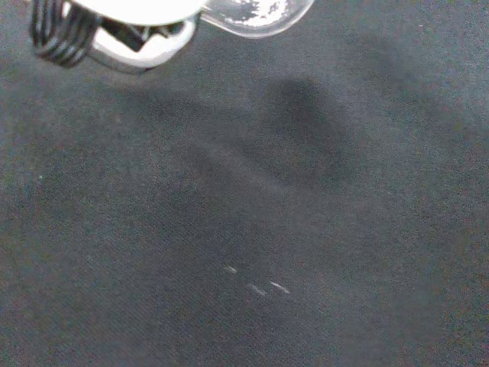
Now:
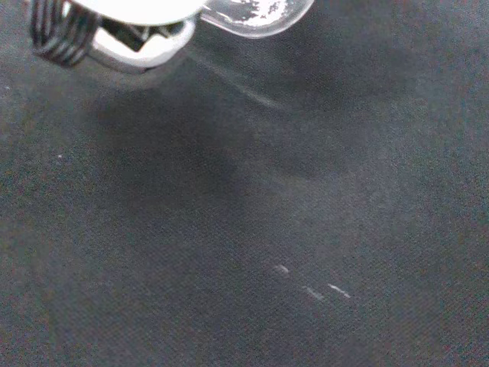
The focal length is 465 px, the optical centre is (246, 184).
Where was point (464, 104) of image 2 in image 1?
[398, 125]
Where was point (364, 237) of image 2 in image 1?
[304, 242]
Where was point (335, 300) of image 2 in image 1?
[277, 296]
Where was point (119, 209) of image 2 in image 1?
[93, 221]
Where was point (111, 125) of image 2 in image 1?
[88, 149]
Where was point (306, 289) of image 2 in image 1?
[251, 286]
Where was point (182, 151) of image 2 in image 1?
[148, 171]
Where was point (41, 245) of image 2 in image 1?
[27, 253]
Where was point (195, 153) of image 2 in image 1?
[160, 172]
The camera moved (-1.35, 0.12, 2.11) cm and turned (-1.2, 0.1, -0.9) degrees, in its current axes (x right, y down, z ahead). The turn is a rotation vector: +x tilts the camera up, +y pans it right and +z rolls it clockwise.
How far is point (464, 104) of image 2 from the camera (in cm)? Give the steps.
Same point in image 1: (398, 125)
Lens distortion: small
Corrected for the turn = (398, 125) rotated by (1.2, -0.1, 0.9) degrees = (399, 118)
Disparity in x = 399 − 464 = -65 px
Pixels from centre = 399 − 246 = 153 px
Depth = (focal length × move right − pixels from centre × move ahead) / disparity = (465 × (-1.35) − 153 × 2.11) / (-65) = (-627.75 − 322.83) / (-65) = -950.58 / (-65) = 14.6 cm
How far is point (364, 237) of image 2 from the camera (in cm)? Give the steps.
Same point in image 1: (304, 242)
Lens distortion: small
Corrected for the turn = (304, 242) rotated by (1.2, -0.1, 0.9) degrees = (302, 233)
Disparity in x = 302 − 364 = -62 px
Pixels from centre = 302 − 246 = 56 px
Depth = (focal length × move right − pixels from centre × move ahead) / disparity = (465 × (-1.35) − 56 × 2.11) / (-62) = (-627.75 − 118.16) / (-62) = -745.91 / (-62) = 12.0 cm
